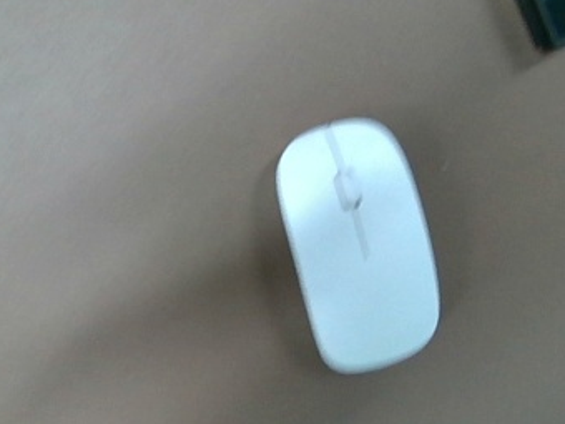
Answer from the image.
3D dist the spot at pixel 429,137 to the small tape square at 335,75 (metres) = Not in this picture.
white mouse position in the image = 358,245
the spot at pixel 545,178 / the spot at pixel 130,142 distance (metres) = 0.193
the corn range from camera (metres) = No corn in this image.
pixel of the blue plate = Blue plate not found.
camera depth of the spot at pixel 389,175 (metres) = 0.285
